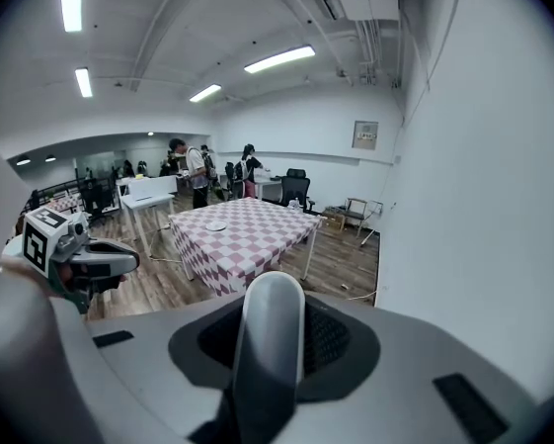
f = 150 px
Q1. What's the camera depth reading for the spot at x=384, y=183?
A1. approx. 8.2 ft

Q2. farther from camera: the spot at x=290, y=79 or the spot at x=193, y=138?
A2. the spot at x=193, y=138

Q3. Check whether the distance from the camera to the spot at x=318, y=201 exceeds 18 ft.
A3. no

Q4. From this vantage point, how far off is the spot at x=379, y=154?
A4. approx. 7.8 ft

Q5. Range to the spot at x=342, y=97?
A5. approx. 7.8 ft

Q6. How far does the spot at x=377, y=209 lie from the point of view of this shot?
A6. approx. 8.7 ft

